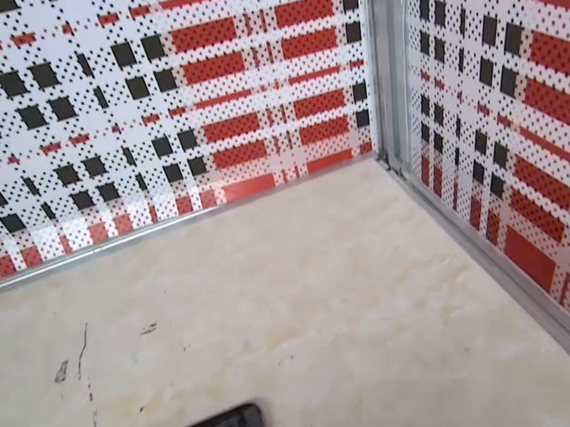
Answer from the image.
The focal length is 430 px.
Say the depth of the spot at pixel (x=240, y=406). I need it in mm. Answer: 325
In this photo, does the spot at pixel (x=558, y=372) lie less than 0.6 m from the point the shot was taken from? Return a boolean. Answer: true
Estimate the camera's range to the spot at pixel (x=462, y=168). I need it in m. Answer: 0.486
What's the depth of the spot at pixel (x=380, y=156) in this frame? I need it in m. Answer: 0.619
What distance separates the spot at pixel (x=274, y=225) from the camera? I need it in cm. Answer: 50.2
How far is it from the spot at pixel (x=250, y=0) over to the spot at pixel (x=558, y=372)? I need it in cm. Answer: 45.7
